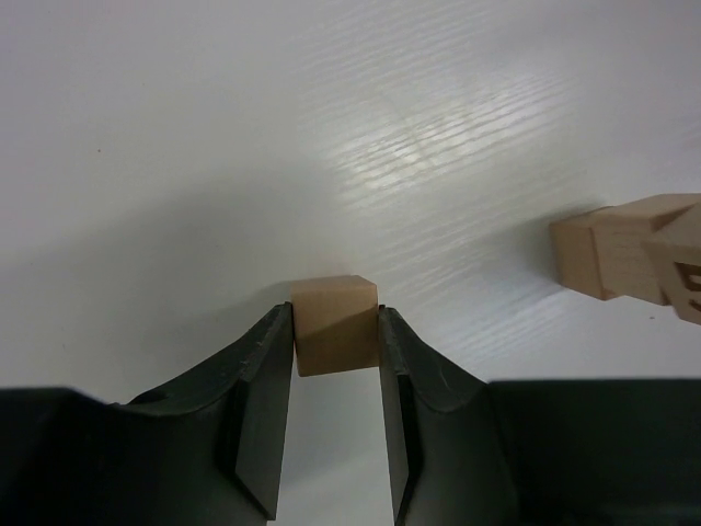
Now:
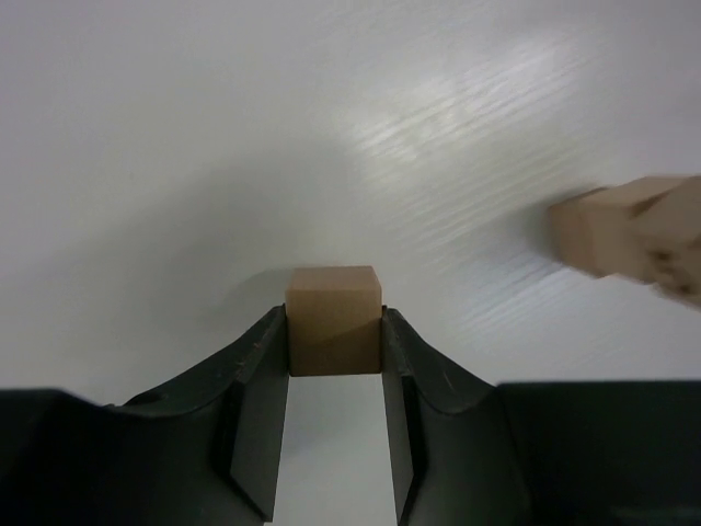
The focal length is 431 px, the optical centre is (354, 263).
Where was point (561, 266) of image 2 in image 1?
[562, 288]
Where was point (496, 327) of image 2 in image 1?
[492, 349]
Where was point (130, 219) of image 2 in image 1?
[94, 209]
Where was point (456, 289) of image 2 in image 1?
[451, 307]
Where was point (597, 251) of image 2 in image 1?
[606, 269]
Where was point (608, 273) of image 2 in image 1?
[615, 295]
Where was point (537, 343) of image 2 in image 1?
[533, 369]
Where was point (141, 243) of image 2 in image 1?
[104, 237]
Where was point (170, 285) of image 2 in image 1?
[134, 286]
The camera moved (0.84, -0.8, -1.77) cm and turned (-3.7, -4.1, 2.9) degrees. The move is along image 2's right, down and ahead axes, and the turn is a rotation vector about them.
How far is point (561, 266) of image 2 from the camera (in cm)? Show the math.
Same point in image 1: (562, 288)
Lens distortion: small
Corrected for the turn = (562, 288) rotated by (3.7, 4.1, -2.9) degrees = (602, 249)
Shift in x = 602 - 561 = 41 px
Pixels from centre = 602 - 354 = 248 px
Depth = (focal length * move right - pixels from centre * move ahead) / shift = (431 * 0.84 - 248 * (-1.77)) / 41 = (362.04 - (-438.96)) / 41 = 801 / 41 = 19.5 cm
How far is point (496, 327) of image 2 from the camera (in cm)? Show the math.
Same point in image 1: (492, 349)
Lens distortion: small
Corrected for the turn = (492, 349) rotated by (3.7, 4.1, -2.9) degrees = (529, 314)
Shift in x = 529 - 496 = 33 px
Pixels from centre = 529 - 354 = 175 px
Depth = (focal length * move right - pixels from centre * move ahead) / shift = (431 * 0.84 - 175 * (-1.77)) / 33 = (362.04 - (-309.75)) / 33 = 671.79 / 33 = 20.4 cm
